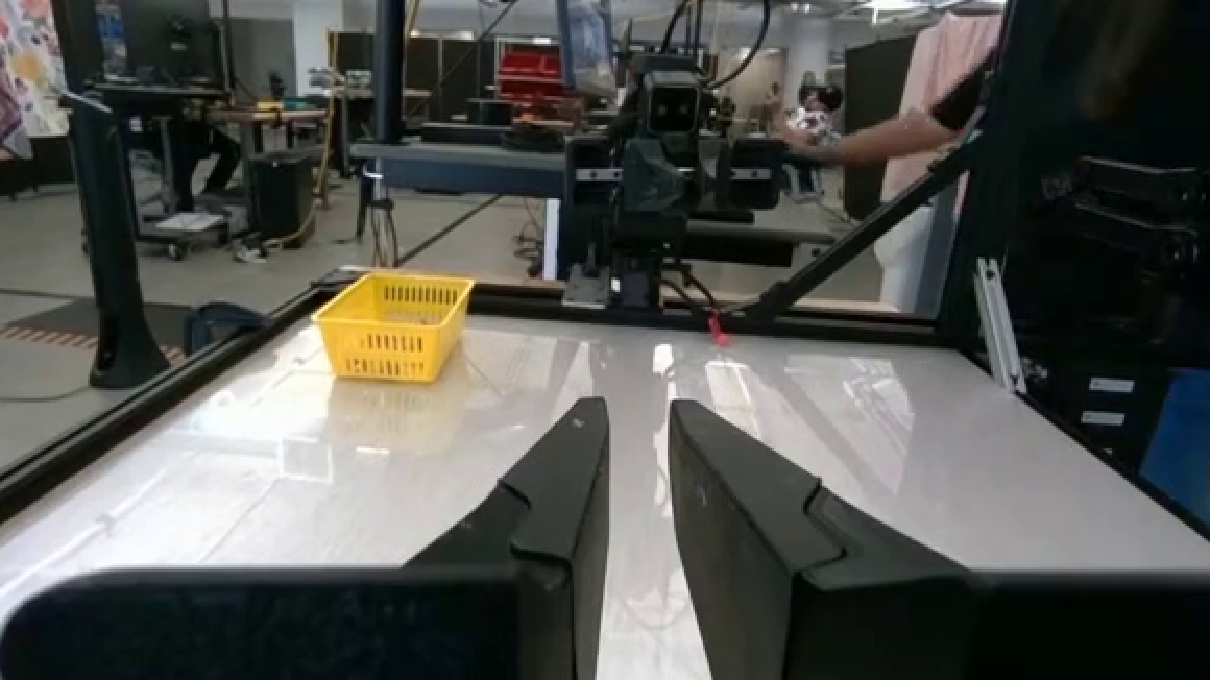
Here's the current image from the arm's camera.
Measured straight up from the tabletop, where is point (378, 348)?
Approx. 3.2 cm
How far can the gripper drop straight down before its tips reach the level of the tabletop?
Approx. 19.5 cm
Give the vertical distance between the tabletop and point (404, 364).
Approx. 1.8 cm
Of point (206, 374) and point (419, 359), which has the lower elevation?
Point (206, 374)
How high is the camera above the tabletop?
Approx. 24.4 cm
